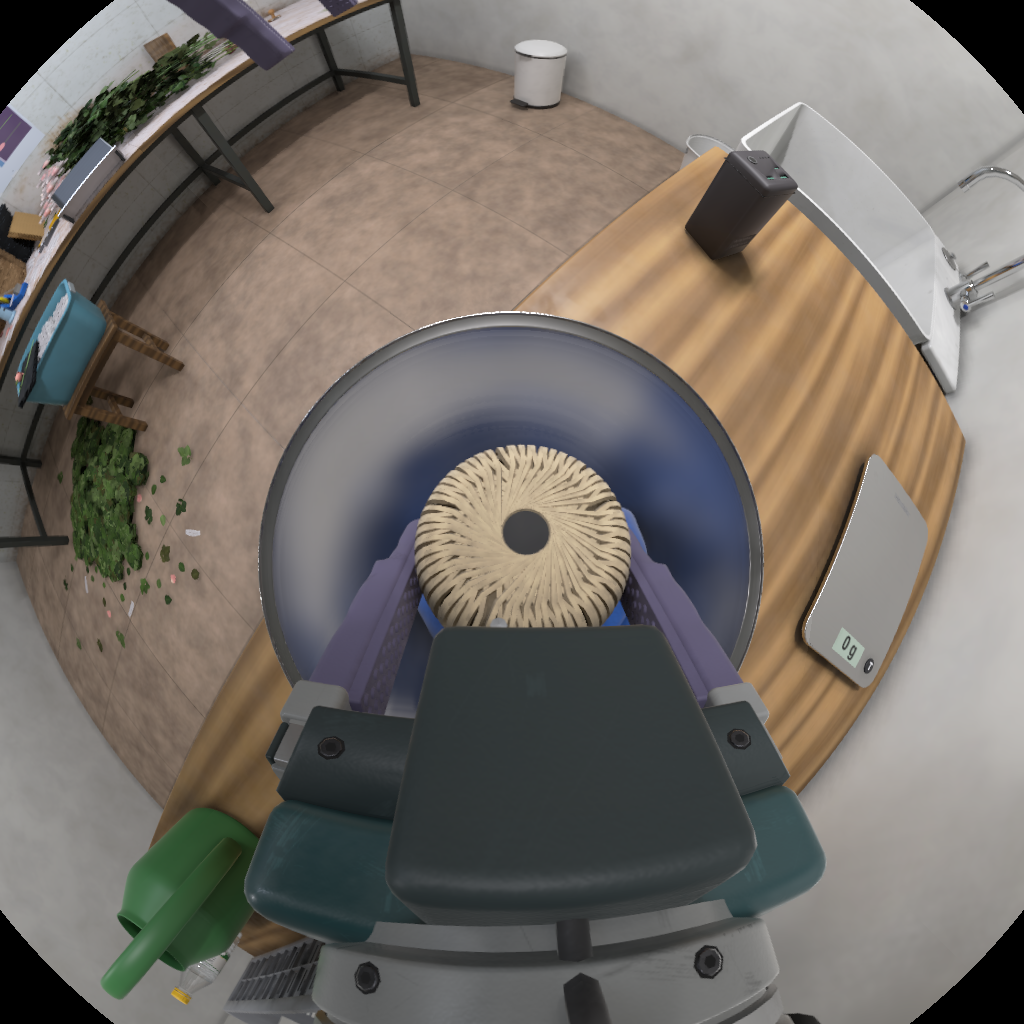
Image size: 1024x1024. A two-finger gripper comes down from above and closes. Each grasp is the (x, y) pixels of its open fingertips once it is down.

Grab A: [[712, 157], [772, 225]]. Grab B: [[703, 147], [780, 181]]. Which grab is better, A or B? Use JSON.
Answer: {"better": "A", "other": "slips"}

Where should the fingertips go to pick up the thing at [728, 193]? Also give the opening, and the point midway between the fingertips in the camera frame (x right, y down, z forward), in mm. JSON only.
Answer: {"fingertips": [[712, 163], [789, 214]], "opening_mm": 83, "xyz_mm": [213, -287, 214]}

